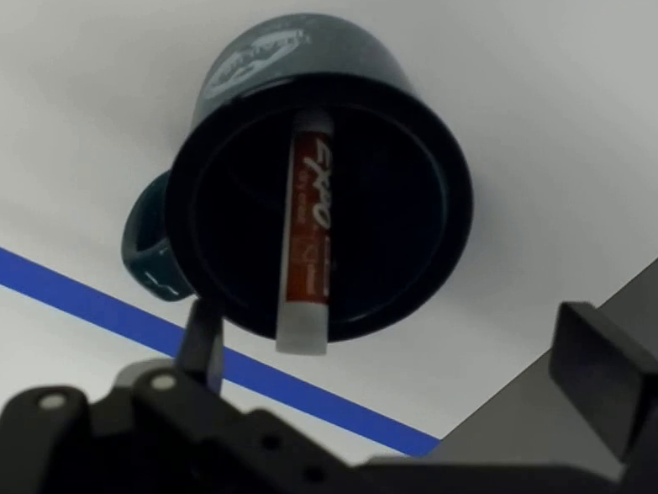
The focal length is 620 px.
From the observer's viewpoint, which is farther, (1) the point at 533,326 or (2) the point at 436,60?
(1) the point at 533,326

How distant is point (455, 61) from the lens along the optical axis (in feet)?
0.881

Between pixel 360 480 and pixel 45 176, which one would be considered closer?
pixel 360 480

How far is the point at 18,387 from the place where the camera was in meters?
0.362

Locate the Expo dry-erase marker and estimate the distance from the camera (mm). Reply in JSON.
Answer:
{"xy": [305, 225], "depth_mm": 219}

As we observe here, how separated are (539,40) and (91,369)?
293mm

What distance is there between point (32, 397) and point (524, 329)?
309mm

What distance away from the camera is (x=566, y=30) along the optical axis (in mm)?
267

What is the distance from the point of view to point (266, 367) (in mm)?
369

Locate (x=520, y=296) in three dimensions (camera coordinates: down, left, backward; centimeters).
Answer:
(2.7, -10.4, -35.0)

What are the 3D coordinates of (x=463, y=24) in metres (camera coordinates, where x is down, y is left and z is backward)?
(-0.091, -0.054, -0.260)

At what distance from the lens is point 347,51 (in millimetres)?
208

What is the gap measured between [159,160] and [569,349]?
0.197 m

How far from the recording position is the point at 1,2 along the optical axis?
236 millimetres

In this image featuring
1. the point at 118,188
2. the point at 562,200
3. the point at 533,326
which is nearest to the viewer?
the point at 118,188

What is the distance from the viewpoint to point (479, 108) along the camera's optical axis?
0.283 metres

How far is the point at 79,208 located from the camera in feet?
0.964

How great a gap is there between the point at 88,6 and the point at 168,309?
16.3 cm
